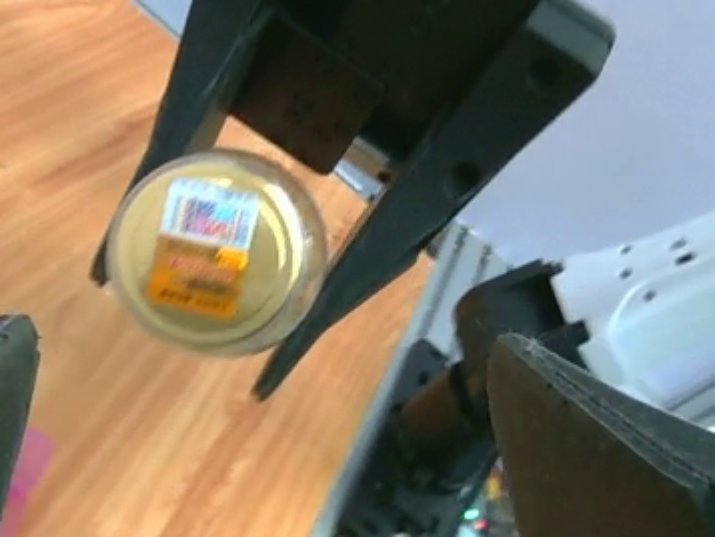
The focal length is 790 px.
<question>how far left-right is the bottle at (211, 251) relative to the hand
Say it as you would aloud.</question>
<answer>One centimetre to the left</answer>
